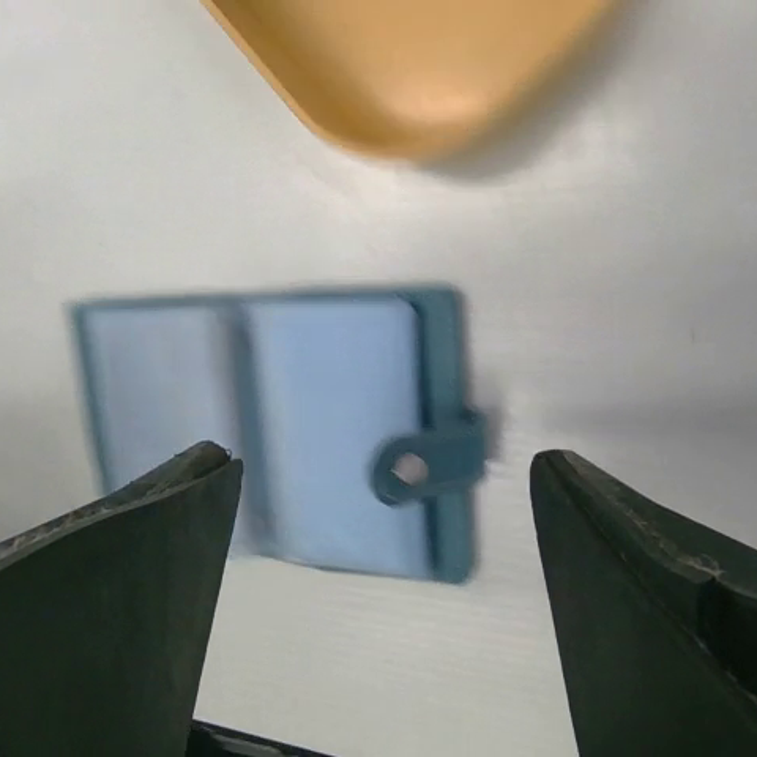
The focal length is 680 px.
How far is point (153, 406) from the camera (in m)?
0.273
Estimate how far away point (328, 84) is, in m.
0.216
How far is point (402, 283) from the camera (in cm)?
22.9
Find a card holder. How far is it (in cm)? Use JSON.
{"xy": [308, 377], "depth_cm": 23.6}
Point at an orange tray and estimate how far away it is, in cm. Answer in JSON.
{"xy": [396, 74], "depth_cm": 21.3}
